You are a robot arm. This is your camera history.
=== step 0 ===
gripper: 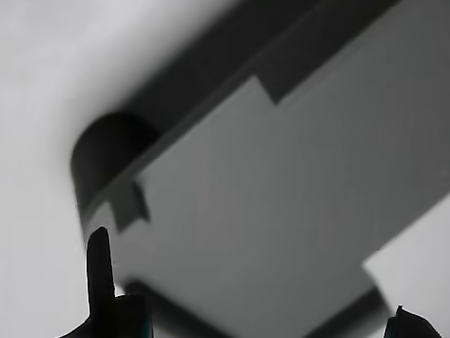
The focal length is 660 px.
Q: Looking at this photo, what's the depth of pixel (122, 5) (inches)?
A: That's 10.5 inches.
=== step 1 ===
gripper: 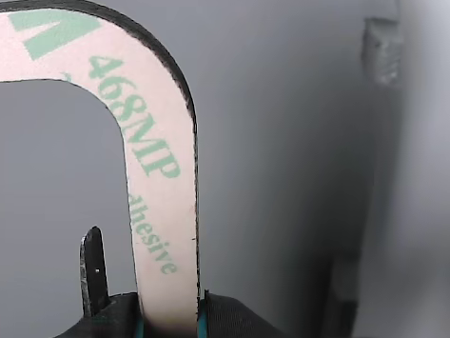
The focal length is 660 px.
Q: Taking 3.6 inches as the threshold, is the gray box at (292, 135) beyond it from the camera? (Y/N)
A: Y
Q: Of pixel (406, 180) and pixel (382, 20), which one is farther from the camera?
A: Pixel (406, 180) is further away.
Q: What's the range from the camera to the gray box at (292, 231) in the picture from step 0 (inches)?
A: Maybe 12.2 inches.
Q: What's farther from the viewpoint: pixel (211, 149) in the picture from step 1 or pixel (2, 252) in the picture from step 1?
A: That would be pixel (2, 252) in the picture from step 1.
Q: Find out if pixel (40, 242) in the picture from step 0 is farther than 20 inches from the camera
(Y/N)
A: N
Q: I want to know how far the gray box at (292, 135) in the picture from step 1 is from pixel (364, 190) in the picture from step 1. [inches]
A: I'd say 1.0 inches.
